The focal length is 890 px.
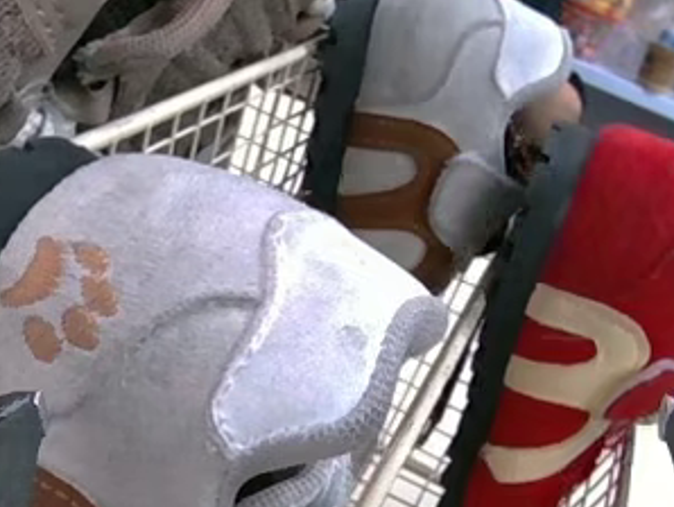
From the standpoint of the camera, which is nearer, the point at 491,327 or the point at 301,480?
the point at 301,480

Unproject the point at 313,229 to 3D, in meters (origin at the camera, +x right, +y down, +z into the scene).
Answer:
(-0.003, -0.003, 0.127)

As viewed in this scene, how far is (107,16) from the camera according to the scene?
16.1 cm

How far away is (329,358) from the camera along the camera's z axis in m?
0.118

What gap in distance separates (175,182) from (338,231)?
0.024 meters

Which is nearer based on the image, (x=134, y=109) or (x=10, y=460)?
(x=10, y=460)

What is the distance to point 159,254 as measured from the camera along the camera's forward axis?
120 millimetres

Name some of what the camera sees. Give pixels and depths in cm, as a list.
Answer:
- grey shoe (157, 399): 11.4 cm

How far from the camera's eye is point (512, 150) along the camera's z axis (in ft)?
0.774

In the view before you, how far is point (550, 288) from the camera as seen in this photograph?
0.225 meters

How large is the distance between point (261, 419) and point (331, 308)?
0.059 ft

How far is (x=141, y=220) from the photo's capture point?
4.82 inches

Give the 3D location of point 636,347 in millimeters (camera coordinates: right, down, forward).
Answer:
(74, 24, 224)

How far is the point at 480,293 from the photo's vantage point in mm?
238

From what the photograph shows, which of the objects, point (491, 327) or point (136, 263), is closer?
point (136, 263)

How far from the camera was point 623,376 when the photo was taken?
0.748 feet

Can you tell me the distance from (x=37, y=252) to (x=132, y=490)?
1.37 inches
